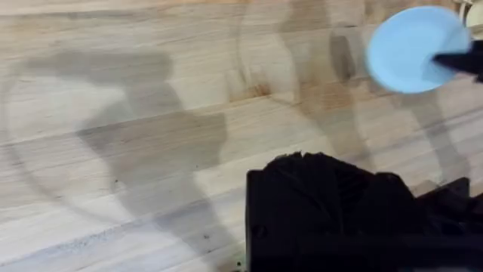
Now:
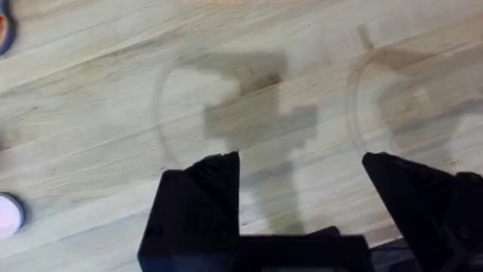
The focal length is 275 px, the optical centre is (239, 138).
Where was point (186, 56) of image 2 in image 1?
[172, 43]
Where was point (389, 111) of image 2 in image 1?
[354, 138]
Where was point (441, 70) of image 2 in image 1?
[393, 107]
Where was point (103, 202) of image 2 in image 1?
[11, 226]
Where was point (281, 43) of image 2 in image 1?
[276, 53]
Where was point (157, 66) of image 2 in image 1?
[132, 47]
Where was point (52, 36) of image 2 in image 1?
out of view
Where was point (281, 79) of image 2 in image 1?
[270, 91]
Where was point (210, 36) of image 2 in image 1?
[204, 27]
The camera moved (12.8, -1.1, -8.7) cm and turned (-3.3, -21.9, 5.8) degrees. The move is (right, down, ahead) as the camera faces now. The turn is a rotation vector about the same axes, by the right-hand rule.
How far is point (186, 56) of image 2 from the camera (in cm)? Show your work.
Same point in image 1: (172, 43)
Lens distortion: small
Without the rotation = (172, 43) rotated by (3.3, 21.9, -5.8) degrees = (268, 29)
Parallax in x = 268 - 186 = 82 px
Pixels from centre = 268 - 239 = 29 px
Depth = (focal length * move right - pixels from centre * move ahead) / parallax = (275 * 12.8 - 29 * (-8.7)) / 82 = (3520 - (-252.3)) / 82 = 3772.3 / 82 = 46.0 cm
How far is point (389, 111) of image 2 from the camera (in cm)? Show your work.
Same point in image 1: (354, 138)
Lens distortion: small
Without the rotation = (354, 138) rotated by (3.3, 21.9, -5.8) degrees = (509, 98)
Parallax in x = 509 - 389 = 120 px
Pixels from centre = 509 - 239 = 270 px
Depth = (focal length * move right - pixels from centre * move ahead) / parallax = (275 * 12.8 - 270 * (-8.7)) / 120 = (3520 - (-2349)) / 120 = 5869 / 120 = 48.9 cm
